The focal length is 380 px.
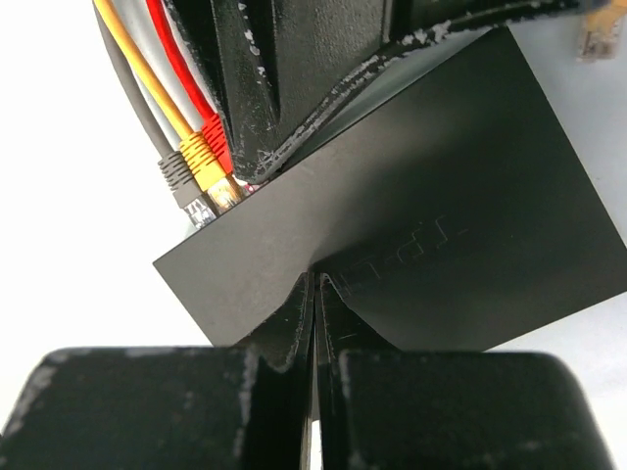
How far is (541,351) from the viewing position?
6.56 inches

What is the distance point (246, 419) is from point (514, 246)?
123 mm

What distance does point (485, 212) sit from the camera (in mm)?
130

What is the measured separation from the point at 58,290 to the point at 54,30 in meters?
0.13

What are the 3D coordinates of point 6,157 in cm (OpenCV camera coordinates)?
(-15.9, -4.1, 19.4)

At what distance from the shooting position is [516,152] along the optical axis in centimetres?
12.2

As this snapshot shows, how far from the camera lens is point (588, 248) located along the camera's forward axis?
0.13 meters

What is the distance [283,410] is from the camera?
0.166 feet

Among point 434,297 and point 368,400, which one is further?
point 434,297

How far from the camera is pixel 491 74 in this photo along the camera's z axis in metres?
0.12

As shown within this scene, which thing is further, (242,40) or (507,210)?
(507,210)

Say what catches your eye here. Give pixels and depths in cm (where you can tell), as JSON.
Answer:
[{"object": "yellow plug", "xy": [201, 160], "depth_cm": 15.4}, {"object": "red plug", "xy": [220, 150]}, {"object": "grey plug", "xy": [176, 176], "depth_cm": 16.1}]

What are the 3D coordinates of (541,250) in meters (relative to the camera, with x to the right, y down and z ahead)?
(0.076, 0.004, 0.129)

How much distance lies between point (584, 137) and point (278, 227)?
0.12 metres

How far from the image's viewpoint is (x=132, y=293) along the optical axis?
0.663ft

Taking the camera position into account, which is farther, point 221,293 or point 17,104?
point 17,104

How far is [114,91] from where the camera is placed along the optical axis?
17.2 cm

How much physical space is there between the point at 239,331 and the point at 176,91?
10.8 cm
